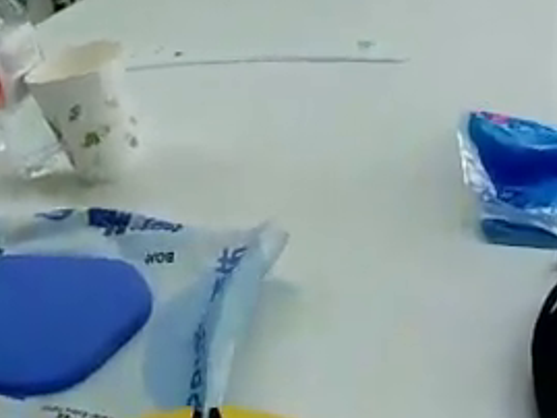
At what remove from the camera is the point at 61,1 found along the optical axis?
119.13 inches

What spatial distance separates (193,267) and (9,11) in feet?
0.712

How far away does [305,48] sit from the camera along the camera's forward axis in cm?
40.9

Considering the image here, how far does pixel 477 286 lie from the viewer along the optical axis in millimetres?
181

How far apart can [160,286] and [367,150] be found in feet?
0.511

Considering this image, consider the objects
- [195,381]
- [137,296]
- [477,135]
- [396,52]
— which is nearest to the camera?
[195,381]

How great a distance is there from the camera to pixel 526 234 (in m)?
0.197

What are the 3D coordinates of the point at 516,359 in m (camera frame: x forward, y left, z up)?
(0.151, -0.099, -0.059)

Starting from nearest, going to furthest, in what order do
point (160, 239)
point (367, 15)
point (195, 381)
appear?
point (195, 381) → point (160, 239) → point (367, 15)

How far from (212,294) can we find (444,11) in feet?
1.564

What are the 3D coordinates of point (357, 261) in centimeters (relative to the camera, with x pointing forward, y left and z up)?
(20.2, -3.7, -2.4)

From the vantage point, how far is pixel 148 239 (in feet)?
0.644

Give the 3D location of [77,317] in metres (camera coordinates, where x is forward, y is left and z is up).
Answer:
(0.166, 0.083, -0.047)

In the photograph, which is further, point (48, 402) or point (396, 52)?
point (396, 52)

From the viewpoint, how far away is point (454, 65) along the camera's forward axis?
35.5 centimetres

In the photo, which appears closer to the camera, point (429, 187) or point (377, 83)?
point (429, 187)

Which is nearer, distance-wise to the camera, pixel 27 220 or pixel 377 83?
pixel 27 220

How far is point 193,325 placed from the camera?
16.3 cm

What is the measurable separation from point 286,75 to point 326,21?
154 millimetres

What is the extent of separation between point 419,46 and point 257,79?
0.166 m

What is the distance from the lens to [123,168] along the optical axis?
0.910 ft

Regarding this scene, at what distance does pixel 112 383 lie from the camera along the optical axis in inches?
5.78

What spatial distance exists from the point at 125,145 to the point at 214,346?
174 mm
